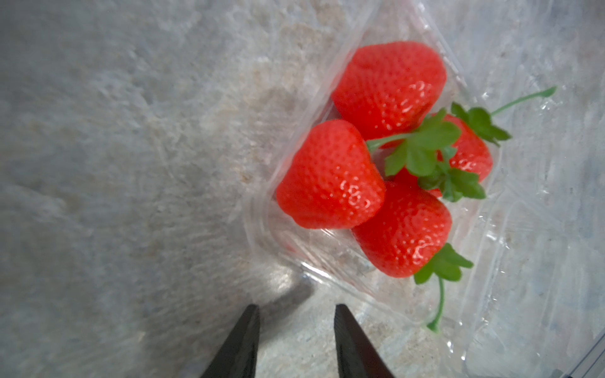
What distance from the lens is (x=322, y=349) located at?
114 mm

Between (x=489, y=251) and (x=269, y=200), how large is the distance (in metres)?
0.185

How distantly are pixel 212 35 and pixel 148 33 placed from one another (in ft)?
0.069

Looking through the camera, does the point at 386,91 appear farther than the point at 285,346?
No

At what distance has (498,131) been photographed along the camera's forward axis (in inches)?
3.86

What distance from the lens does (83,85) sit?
6.8 centimetres

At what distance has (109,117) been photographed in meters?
0.071

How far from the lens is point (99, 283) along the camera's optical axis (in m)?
0.075

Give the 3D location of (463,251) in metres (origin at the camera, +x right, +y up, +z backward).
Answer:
(0.122, -0.040, -0.154)

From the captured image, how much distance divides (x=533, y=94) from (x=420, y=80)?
0.175 meters

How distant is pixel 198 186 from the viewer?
0.084 m

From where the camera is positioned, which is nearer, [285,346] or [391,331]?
[285,346]

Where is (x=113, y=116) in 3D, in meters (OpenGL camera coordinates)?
(-0.063, 0.024, -0.072)

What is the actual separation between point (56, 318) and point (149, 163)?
57 mm

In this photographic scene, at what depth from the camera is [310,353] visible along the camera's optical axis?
0.111m

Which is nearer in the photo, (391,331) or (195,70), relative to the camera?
(195,70)

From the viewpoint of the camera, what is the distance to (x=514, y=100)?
0.528 ft

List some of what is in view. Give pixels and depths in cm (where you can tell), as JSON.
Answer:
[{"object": "marbled tabletop", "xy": [114, 163], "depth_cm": 7.3}, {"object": "clear punnet", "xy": [261, 229]}]
